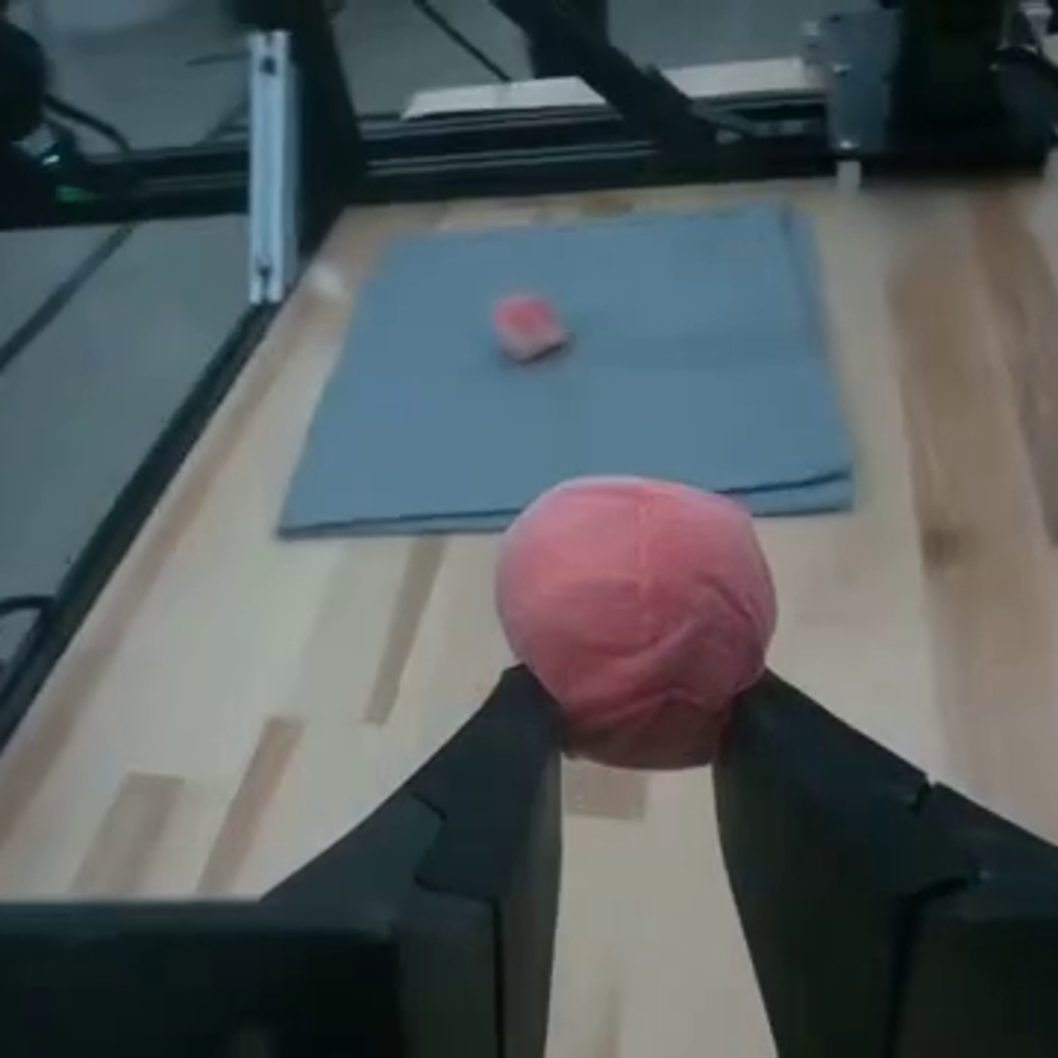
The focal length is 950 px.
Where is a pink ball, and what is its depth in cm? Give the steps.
Pixel: (636, 592)
Endpoints: (636, 480), (636, 765)
Size in pixels = 765 - 480 = 285 px
Actual size ~ 3.0 cm
Distance from the camera = focal length * actual size / size in pixels = 950 * 3.0 / 285 = 10.0 cm
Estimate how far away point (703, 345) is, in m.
0.438
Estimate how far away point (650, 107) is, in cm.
54.0
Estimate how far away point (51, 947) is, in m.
0.034
